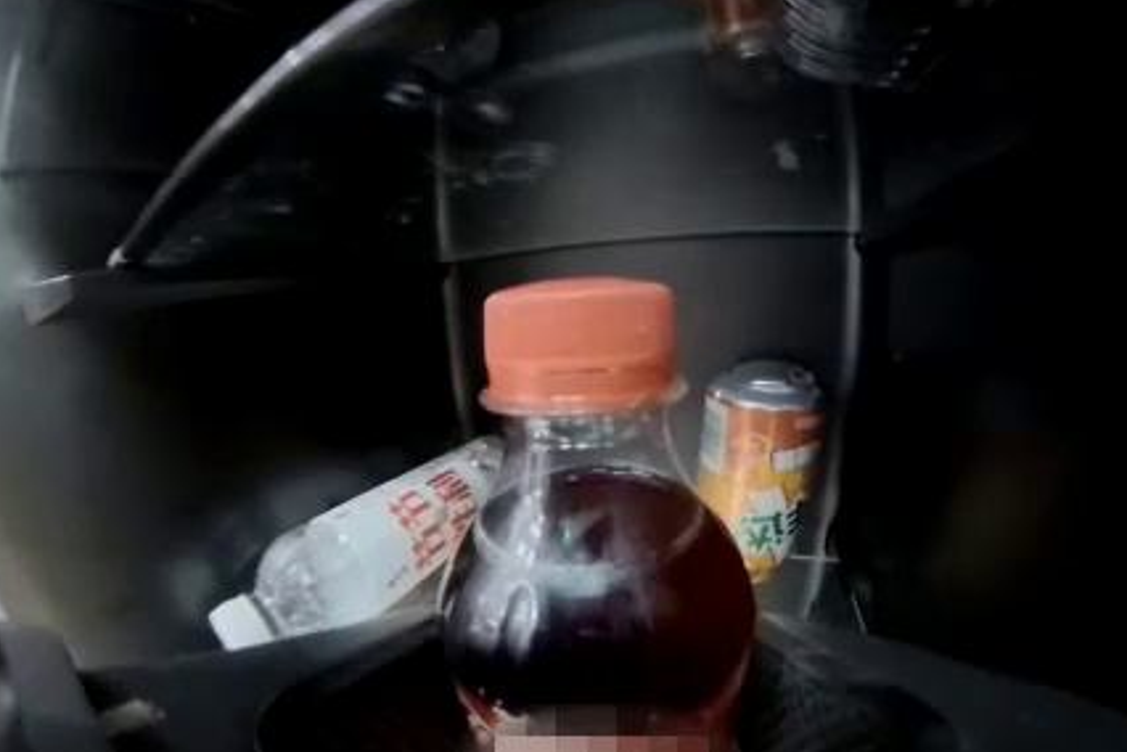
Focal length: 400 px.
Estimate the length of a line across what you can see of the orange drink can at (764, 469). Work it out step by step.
Real size ~ 6.5 cm
Edges: (696, 460), (813, 477)
Apparent size = sqrt((813 - 696)**2 + (477 - 460)**2) = 118 px
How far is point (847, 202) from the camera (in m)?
0.194
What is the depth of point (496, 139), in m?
0.250
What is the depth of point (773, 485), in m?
0.199
